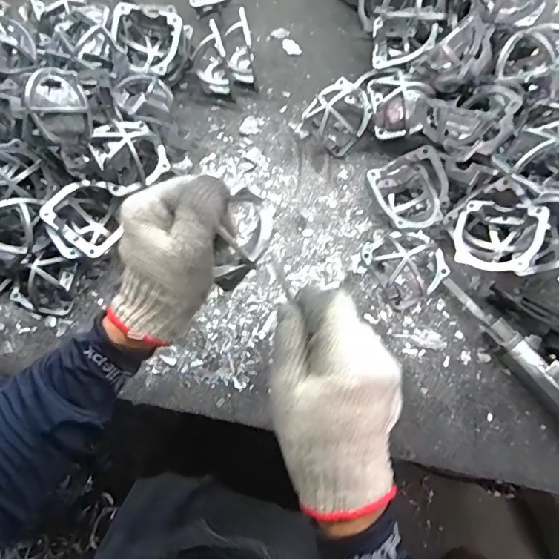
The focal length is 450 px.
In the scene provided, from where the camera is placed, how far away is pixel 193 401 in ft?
1.586

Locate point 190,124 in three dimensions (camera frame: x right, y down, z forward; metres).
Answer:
(-0.122, -0.211, 0.610)

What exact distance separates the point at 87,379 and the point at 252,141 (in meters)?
0.381

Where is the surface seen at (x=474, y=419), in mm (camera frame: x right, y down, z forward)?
(203, 146, 466)

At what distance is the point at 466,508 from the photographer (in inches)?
44.31

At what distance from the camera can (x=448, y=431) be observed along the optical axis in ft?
1.517

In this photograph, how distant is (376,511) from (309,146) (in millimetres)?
443

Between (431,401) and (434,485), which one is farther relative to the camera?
(434,485)

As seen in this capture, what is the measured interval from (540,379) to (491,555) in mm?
915

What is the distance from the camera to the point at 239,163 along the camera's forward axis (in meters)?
0.589

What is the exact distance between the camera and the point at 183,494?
21.61 inches

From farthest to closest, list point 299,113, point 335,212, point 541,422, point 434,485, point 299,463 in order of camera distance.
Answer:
point 434,485
point 299,113
point 335,212
point 541,422
point 299,463

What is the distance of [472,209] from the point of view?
0.500 meters

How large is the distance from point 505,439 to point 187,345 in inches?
13.80

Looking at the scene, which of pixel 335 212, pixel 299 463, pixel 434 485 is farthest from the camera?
pixel 434 485

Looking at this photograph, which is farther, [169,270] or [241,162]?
[241,162]

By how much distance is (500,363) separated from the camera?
0.483 m

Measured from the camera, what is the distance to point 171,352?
502 millimetres

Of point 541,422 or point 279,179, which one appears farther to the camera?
point 279,179

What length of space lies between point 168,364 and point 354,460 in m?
0.274

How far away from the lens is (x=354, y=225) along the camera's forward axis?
0.548 meters

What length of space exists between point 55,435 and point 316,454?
0.201 m

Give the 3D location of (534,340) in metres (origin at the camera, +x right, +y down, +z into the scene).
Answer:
(0.280, 0.067, 0.491)
